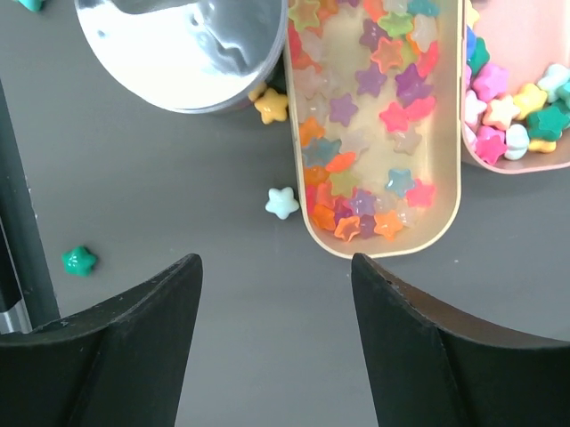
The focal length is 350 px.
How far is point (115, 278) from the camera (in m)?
0.275
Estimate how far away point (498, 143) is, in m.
0.235
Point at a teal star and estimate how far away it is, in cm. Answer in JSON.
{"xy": [80, 261], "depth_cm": 25.9}
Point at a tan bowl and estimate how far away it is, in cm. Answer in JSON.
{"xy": [525, 33], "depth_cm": 23.3}
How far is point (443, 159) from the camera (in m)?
0.240
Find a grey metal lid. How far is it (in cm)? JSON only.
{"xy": [189, 55], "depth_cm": 14.4}
